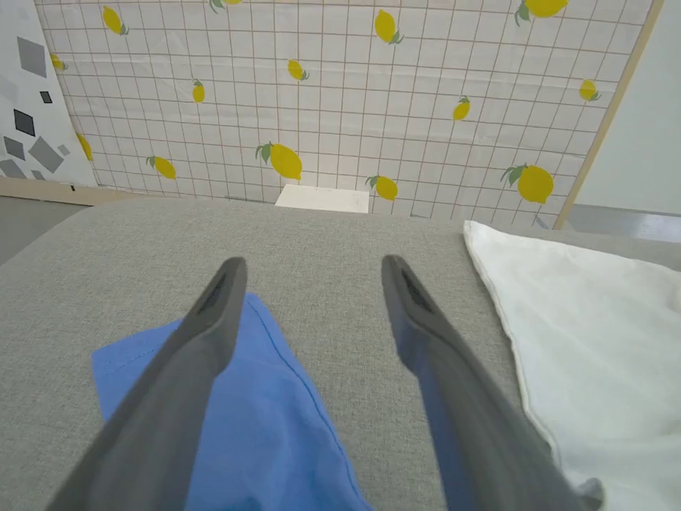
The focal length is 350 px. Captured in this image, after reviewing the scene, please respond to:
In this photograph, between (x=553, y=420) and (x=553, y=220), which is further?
(x=553, y=220)

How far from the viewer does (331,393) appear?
19.9 centimetres

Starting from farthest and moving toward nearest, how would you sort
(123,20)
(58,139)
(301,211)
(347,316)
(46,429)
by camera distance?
1. (58,139)
2. (123,20)
3. (301,211)
4. (347,316)
5. (46,429)

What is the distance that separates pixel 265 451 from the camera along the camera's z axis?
16.3 centimetres

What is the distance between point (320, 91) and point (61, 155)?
78.1 centimetres

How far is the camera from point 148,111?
0.807 m

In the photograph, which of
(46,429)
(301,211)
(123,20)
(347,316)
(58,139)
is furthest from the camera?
(58,139)

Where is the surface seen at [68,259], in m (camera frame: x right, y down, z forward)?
(-0.248, 0.004, 0.289)

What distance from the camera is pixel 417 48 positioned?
697 mm

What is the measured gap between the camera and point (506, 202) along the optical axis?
2.899 feet

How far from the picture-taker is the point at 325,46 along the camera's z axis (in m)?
0.701

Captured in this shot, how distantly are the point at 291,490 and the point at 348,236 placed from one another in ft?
0.730

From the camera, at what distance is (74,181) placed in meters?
0.955

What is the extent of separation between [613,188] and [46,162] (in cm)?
165.1

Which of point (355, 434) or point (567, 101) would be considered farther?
point (567, 101)

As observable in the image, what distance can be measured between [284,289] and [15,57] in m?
1.034

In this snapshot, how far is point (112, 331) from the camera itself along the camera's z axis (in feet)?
0.730

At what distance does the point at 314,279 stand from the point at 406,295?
18.3 cm

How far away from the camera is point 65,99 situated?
2.610ft

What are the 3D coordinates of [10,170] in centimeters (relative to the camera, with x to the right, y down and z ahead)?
(-103.9, -26.7, 95.1)

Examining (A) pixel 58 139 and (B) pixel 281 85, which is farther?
(A) pixel 58 139

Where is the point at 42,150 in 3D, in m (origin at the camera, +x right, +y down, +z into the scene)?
(-0.864, -0.307, 0.893)

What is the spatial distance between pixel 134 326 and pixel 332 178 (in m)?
0.709
